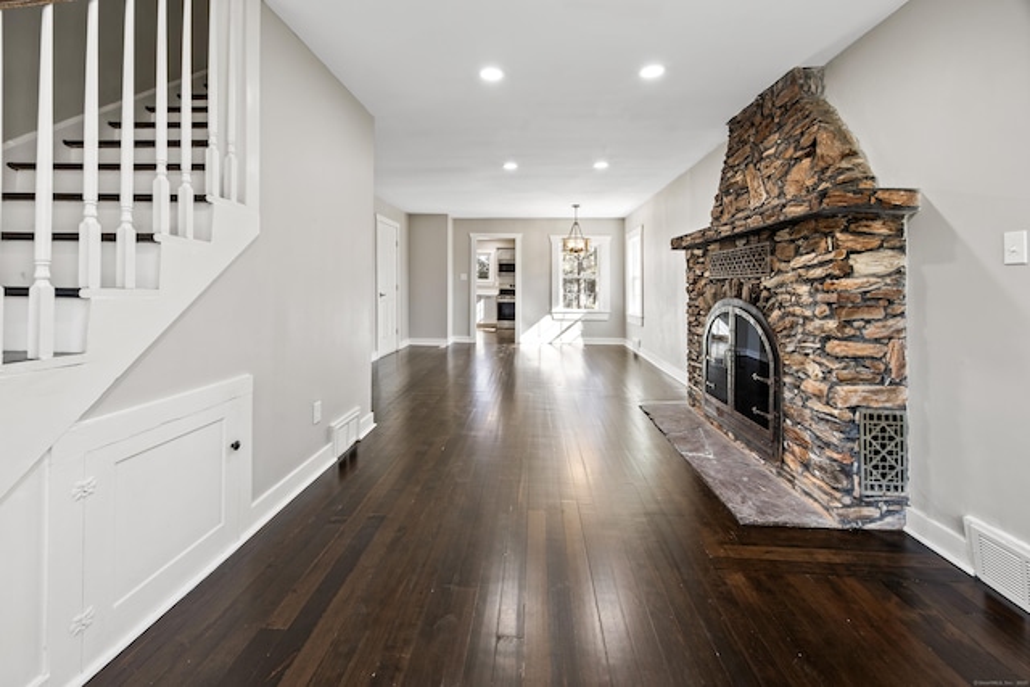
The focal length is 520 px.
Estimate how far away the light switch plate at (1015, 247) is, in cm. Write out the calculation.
Edges: (1015, 230), (1015, 265)
Physical span ~ 13.0 cm
Apparent span = 265 - 230 = 35 px
Distance = focal length * physical span / apparent span = 520 * 13.0 / 35 = 193.1 cm
